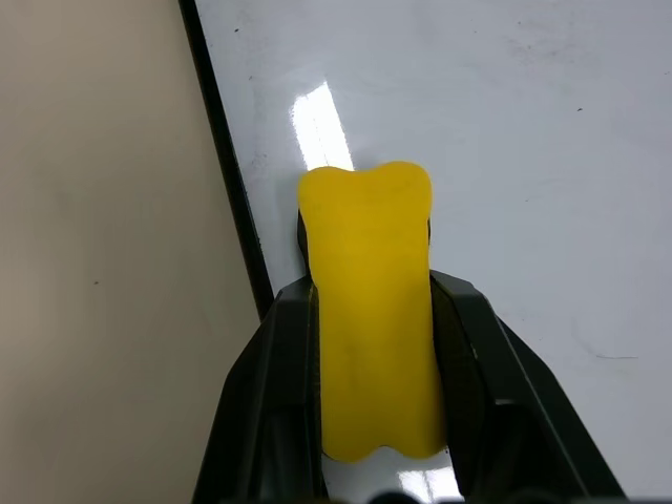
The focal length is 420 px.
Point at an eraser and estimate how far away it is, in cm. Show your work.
Position in the image: (371, 305)
Opposite edges: (363, 170), (380, 446)
Size in the image = √((380 - 363)² + (446 - 170)²) = 277 px
Actual size ≈ 5.9 cm
Depth = focal length × actual size / size in the image = 420 × 5.9 / 277 = 8.9 cm
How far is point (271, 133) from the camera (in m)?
0.11
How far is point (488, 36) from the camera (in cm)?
12.2
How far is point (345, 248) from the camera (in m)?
0.09
